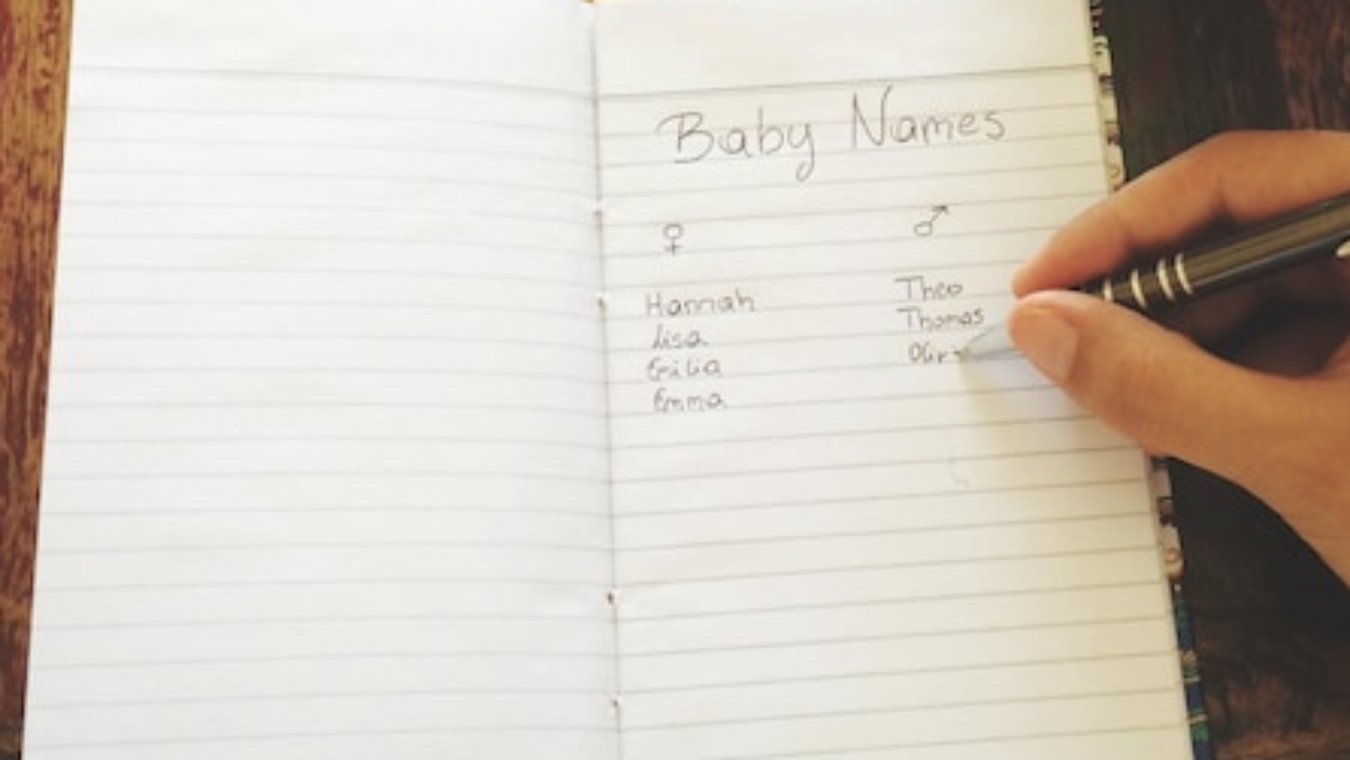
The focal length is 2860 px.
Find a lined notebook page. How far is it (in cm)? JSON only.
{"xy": [319, 434], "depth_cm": 50.1}
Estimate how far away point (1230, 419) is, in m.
0.484
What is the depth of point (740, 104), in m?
0.526
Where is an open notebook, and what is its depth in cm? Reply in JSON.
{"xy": [579, 431], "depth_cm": 50.6}
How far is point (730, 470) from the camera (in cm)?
50.6
